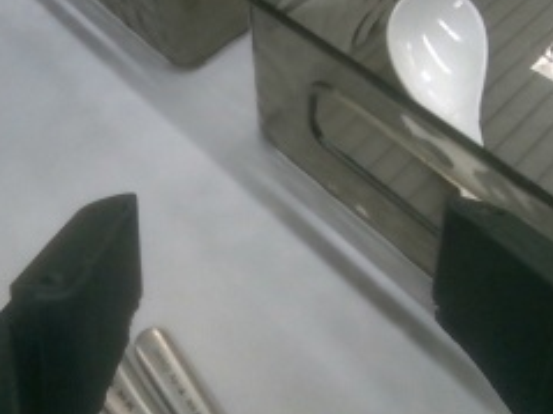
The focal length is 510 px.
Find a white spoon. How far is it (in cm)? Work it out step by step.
Position in the image: (443, 49)
Edges: (392, 64), (487, 64)
Size in the image = 487 − 392 = 95 px
Physical size ≈ 4.0 cm
Distance = focal length × physical size / size in the image = 510 × 4.0 / 95 = 21.5 cm
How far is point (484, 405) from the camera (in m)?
0.16
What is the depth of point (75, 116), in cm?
23.6
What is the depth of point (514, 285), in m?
0.07
